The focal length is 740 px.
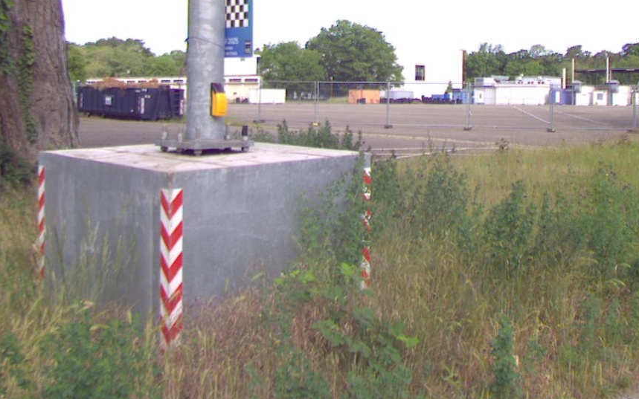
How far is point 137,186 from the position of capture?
11.9 ft

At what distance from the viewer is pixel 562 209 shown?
6.94m

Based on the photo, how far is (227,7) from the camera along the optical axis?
4.32 metres

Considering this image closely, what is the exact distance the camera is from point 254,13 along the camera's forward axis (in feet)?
13.8

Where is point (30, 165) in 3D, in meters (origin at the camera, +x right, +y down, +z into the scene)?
(-2.91, -0.34, 7.56)

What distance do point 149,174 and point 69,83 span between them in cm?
473

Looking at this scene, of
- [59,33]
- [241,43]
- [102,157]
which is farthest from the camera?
[59,33]

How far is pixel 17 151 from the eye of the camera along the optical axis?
7.64 m

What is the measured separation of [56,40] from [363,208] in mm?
3576

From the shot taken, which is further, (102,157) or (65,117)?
(65,117)

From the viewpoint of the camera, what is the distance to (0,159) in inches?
270

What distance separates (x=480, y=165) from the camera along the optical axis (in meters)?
10.9

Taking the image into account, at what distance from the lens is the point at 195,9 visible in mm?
4187

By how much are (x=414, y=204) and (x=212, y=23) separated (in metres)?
2.84

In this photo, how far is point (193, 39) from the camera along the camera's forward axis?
423cm

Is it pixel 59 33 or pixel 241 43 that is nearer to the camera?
pixel 241 43

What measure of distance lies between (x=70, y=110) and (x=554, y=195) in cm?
557

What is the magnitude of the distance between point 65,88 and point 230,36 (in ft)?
12.8

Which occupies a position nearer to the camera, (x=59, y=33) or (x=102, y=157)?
(x=102, y=157)

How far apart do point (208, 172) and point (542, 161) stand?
8.52m

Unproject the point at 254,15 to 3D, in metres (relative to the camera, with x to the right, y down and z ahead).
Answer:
(-0.38, -1.03, 4.21)

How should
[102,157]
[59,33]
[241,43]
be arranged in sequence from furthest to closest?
[59,33], [241,43], [102,157]

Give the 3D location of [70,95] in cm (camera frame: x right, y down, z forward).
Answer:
(-261, -106, 776)
